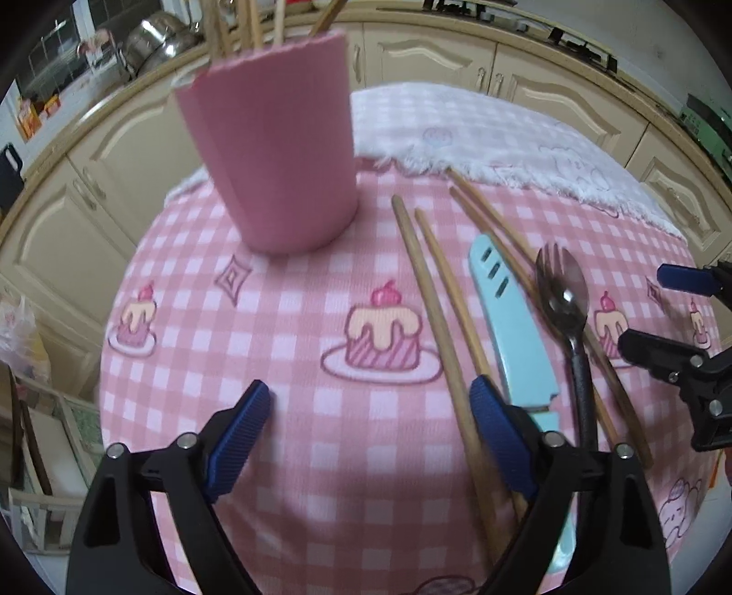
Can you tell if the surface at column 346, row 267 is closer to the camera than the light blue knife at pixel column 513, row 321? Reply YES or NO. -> NO
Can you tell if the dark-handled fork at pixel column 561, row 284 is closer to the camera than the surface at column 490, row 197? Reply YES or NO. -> YES
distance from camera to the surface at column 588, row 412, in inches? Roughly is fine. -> That's 4 in.
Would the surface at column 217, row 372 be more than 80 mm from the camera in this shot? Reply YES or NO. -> YES
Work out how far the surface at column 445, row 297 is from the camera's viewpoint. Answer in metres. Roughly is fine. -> Looks like 0.14 m.
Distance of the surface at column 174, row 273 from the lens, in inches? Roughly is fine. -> I'd say 6 in.
